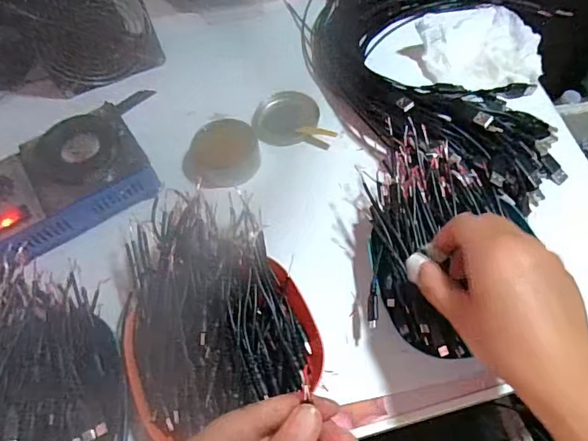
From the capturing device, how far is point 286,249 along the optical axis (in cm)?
42.8

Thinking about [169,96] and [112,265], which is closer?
[112,265]

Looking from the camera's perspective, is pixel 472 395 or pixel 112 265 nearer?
pixel 472 395

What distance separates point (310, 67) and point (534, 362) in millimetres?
410

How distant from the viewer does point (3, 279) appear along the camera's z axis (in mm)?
388

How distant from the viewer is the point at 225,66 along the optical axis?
57.4 centimetres

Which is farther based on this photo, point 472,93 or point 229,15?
point 229,15

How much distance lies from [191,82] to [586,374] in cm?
48.0

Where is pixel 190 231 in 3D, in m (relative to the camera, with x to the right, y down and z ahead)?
(-0.082, 0.009, 0.392)

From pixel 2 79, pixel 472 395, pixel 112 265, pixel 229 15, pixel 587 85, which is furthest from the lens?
pixel 587 85

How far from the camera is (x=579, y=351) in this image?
10.06 inches

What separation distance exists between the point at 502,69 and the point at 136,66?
1.323ft

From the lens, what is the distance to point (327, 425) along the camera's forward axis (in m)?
0.250

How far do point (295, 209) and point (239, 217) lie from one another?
0.072 meters

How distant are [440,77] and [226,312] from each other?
1.123 ft

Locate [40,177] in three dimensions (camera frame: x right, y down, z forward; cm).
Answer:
(-22.5, -3.8, 44.5)

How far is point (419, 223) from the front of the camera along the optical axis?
1.258ft

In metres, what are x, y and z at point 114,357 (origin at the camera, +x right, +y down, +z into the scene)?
(-0.135, 0.103, 0.373)

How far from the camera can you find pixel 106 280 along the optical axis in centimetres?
39.4

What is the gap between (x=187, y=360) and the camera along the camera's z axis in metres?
0.350

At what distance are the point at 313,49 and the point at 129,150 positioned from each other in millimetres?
246

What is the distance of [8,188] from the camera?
0.449 metres

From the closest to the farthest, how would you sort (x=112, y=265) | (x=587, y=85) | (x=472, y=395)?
(x=472, y=395) < (x=112, y=265) < (x=587, y=85)
